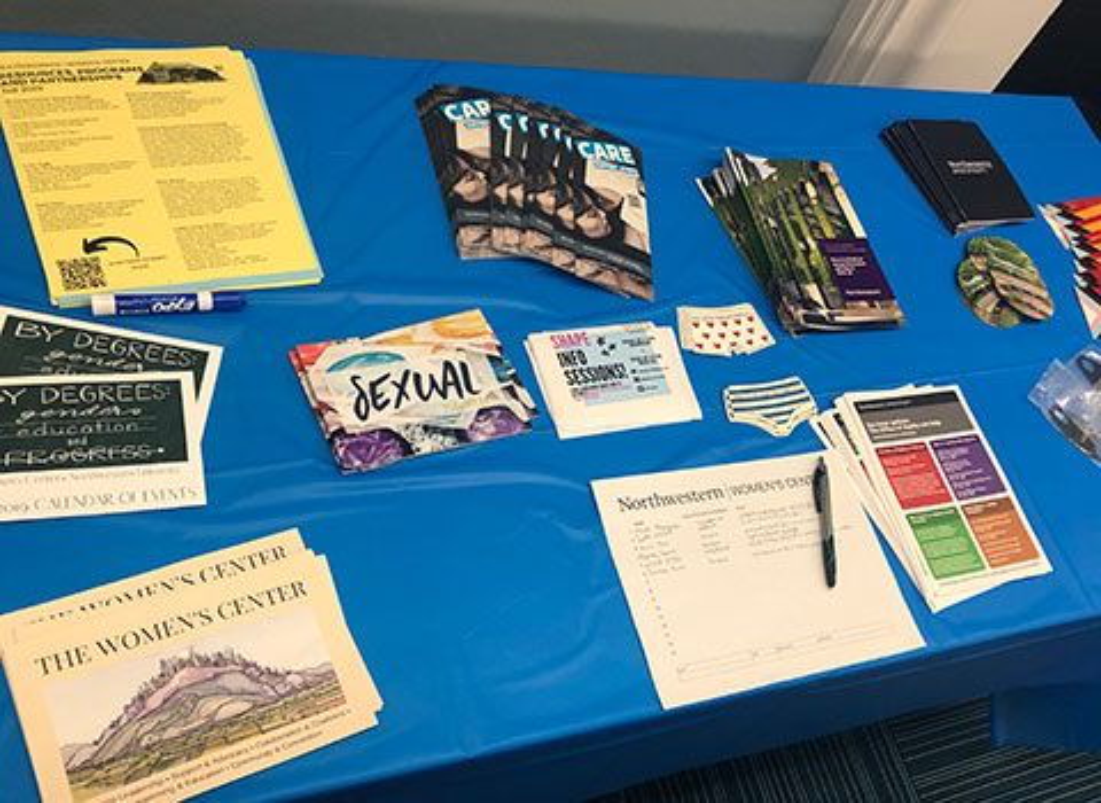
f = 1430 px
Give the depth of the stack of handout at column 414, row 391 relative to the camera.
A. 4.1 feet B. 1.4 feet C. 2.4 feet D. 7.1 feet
A

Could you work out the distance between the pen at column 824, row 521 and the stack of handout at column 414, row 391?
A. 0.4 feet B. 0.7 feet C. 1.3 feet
C

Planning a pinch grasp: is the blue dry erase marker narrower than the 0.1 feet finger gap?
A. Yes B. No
A

